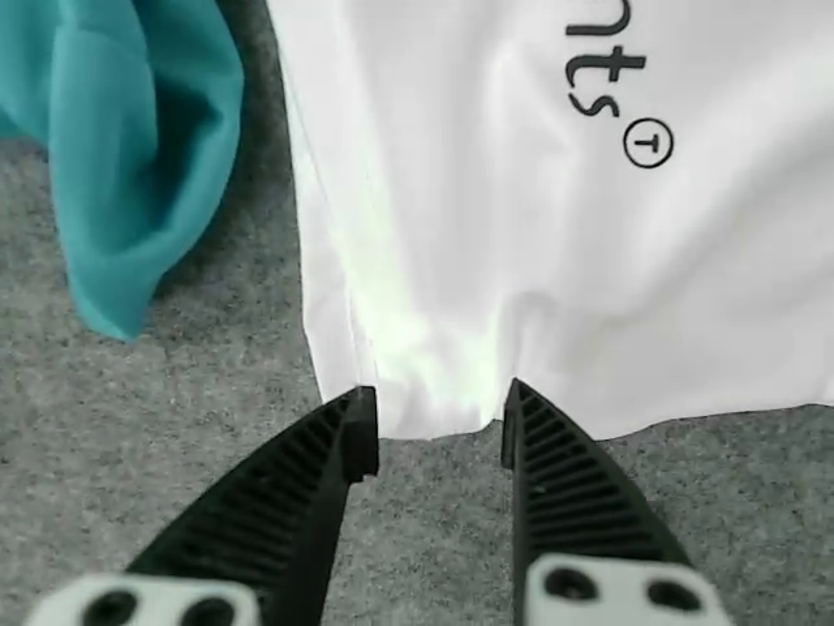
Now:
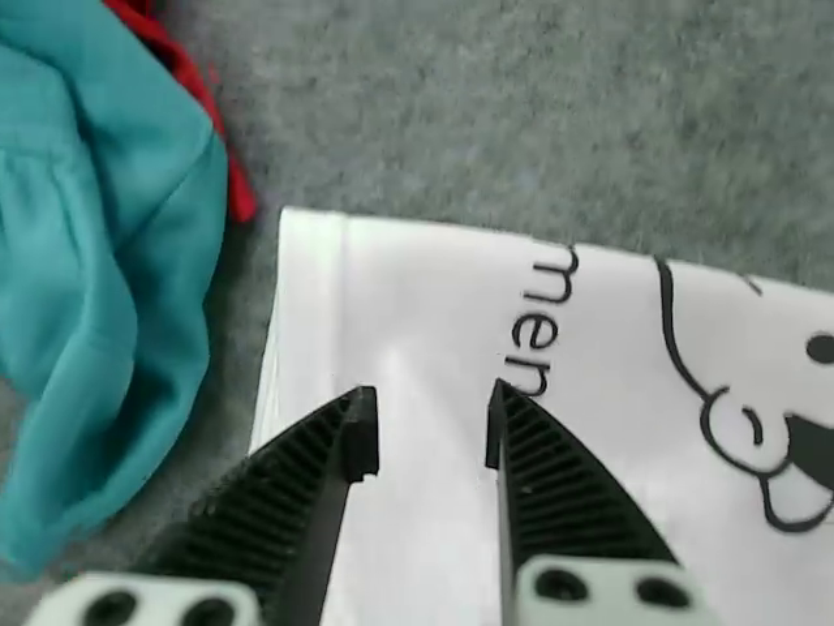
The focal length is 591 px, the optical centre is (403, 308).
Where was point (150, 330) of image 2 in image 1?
[161, 34]
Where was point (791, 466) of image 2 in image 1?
out of view
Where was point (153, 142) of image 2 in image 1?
out of view
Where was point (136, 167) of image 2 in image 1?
out of view
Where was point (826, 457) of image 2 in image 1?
out of view
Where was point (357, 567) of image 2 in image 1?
[462, 283]
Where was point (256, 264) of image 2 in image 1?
out of view
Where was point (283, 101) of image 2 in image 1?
out of view
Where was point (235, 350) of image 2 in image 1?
[271, 56]
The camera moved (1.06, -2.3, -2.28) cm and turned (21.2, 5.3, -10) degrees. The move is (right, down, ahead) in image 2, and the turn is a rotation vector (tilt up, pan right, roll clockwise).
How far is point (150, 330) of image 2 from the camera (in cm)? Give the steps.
In image 1: (161, 34)
Lens distortion: small
Without the rotation = (161, 34) rotated by (-21.2, -5.3, 10) degrees = (154, 225)
Shift in y = 225 - 330 = -105 px
Pixels from centre = 225 - 308 = -83 px
Depth = (focal length · move down - pixels from centre · move ahead) / shift = (591 · (-2.3) - (-83) · (-2.28)) / (-105) = (-1359.3 - 189.24) / (-105) = -1548.54 / (-105) = 14.7 cm
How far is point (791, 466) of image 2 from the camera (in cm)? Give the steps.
In image 1: out of view, so can't triangulate
Estimated depth ≈ 16.7 cm
